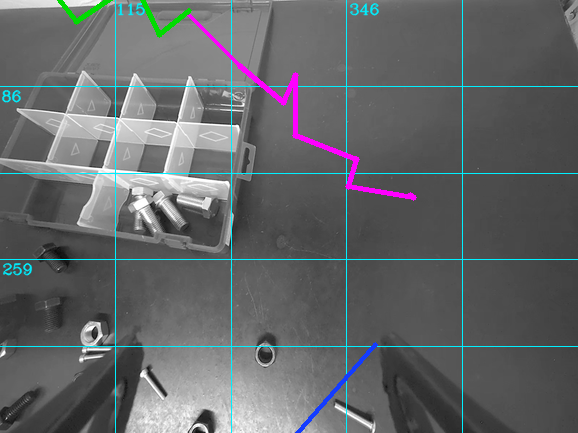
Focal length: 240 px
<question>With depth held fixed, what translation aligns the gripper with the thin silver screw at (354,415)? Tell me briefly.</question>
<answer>9.4 cm right and 18.4 cm down, roughly.</answer>
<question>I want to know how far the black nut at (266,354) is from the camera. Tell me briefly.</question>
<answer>25.8 cm.</answer>
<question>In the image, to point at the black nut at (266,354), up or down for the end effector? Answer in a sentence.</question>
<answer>The answer is down.</answer>
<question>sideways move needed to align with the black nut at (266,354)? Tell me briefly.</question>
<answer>From here, 1.0 cm right.</answer>
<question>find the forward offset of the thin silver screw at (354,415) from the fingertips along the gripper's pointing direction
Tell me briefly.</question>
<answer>Roughly 6.2 cm ahead of the tips.</answer>
